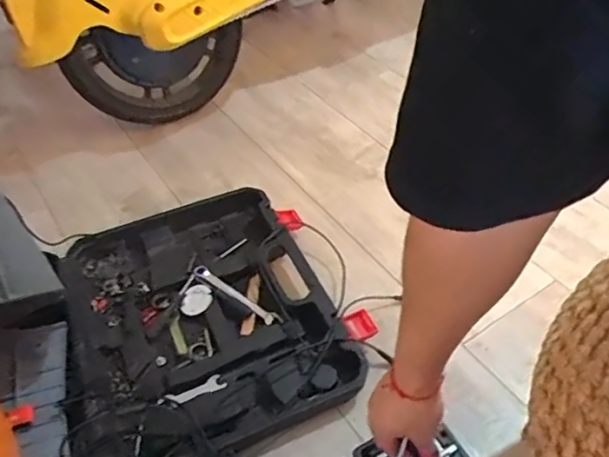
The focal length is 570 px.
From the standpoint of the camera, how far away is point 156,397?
0.714 metres

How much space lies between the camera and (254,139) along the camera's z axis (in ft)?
3.770

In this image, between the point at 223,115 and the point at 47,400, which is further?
the point at 223,115

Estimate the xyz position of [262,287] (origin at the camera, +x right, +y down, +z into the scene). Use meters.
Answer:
(-0.063, 0.088, 0.853)

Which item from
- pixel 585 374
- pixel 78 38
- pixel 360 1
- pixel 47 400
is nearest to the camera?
pixel 585 374

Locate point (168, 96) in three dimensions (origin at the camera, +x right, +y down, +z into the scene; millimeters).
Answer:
(-279, -271, 1159)

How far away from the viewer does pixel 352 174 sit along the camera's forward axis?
107.8 centimetres

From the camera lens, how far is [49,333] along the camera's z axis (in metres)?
0.761

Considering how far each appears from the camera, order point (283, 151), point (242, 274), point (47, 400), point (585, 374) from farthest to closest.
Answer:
1. point (283, 151)
2. point (242, 274)
3. point (47, 400)
4. point (585, 374)

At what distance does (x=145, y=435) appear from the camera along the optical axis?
0.671 m

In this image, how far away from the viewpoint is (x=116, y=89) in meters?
1.080

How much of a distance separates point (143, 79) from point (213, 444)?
723 mm

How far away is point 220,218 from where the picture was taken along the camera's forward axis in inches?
38.26

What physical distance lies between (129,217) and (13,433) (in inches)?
16.71

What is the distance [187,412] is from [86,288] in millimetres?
276

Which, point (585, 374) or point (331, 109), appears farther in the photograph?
point (331, 109)

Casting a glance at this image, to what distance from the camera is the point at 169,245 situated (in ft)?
3.078

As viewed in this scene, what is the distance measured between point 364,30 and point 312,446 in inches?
45.59

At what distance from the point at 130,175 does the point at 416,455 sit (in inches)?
29.22

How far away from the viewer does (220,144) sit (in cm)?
114.7

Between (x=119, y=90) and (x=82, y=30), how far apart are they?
15.3 centimetres

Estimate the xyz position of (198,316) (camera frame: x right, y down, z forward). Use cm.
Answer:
(-15.2, 12.6, 80.9)

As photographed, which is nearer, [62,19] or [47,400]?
[47,400]
